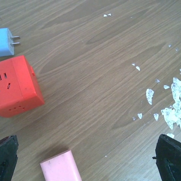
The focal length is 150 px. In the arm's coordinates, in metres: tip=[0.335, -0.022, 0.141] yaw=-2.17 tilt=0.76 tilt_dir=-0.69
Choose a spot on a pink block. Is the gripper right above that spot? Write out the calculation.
Pink block: at (61, 167)
Where the gripper would land: (79, 142)
Error right in the picture ≈ -0.024 m
Error up in the picture ≈ -0.029 m
Picture right, in the arm's axes = (cos(yaw), sin(yaw)) = (cos(-2.17), sin(-2.17)) = (-0.564, -0.826)
Picture up, in the arm's axes = (-sin(yaw), cos(yaw)) = (0.826, -0.564)
Move = error right · picture right + error up · picture up = -0.024 · (-0.564, -0.826) + (-0.029) · (0.826, -0.564) = (-0.010, 0.036) m
Target = tip + move = (0.335, -0.022) + (-0.010, 0.036) = (0.325, 0.014) m
Length of the move = √((-0.010)² + 0.036²) = 0.037 m
Lined up (within 0.02 m)? 0.037 ≥ 0.02, so no
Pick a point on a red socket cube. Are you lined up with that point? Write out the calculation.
Red socket cube: at (8, 84)
Where the gripper would land: (79, 142)
Error right in the picture ≈ -0.087 m
Error up in the picture ≈ 0.067 m
Picture right, in the arm's axes = (cos(yaw), sin(yaw)) = (cos(-2.17), sin(-2.17)) = (-0.564, -0.826)
Picture up, in the arm's axes = (-sin(yaw), cos(yaw)) = (0.826, -0.564)
Move = error right · picture right + error up · picture up = -0.087 · (-0.564, -0.826) + 0.067 · (0.826, -0.564) = (0.104, 0.034) m
Target = tip + move = (0.335, -0.022) + (0.104, 0.034) = (0.439, 0.012) m
Length of the move = √(0.104² + 0.034²) = 0.109 m
Lined up (within 0.02 m)? 0.109 ≥ 0.02, so no
